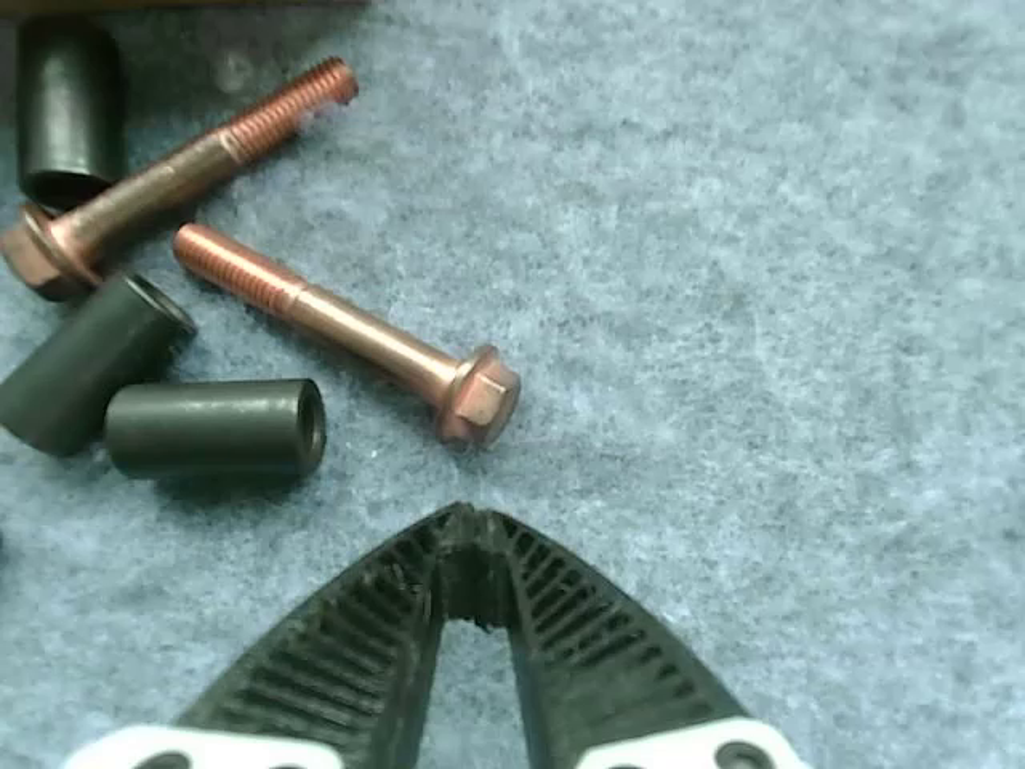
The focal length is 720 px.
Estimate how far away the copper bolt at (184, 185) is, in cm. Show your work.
Actual size: about 5.8 cm
Opposite edges: (13, 268), (297, 131)
Size in the image = sqrt((297 - 13)^2 + (268 - 131)^2) = 315 px
Distance from the camera = focal length * actual size / size in the image = 720 * 5.8 / 315 = 13.3 cm
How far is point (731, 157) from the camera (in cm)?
14.9
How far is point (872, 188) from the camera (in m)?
0.148
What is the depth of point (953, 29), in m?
0.153
